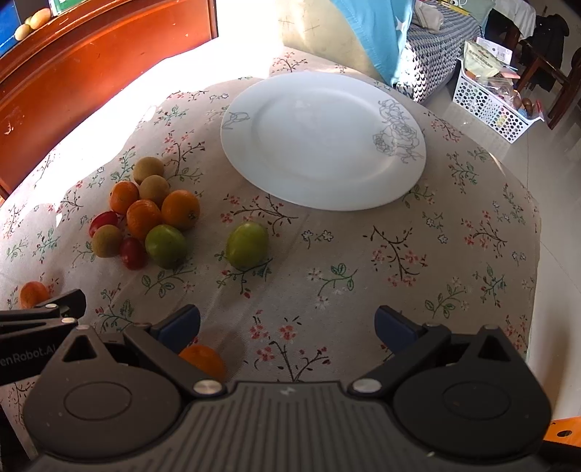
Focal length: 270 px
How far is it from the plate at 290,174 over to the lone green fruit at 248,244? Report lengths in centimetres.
About 8 cm.
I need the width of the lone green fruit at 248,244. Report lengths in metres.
Just about 0.03 m.
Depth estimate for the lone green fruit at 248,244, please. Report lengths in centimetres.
It's roughly 18 cm from the lens.
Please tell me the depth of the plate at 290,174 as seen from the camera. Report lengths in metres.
Somewhere near 0.22 m.
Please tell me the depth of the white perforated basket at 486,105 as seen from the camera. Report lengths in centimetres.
Around 78 cm.
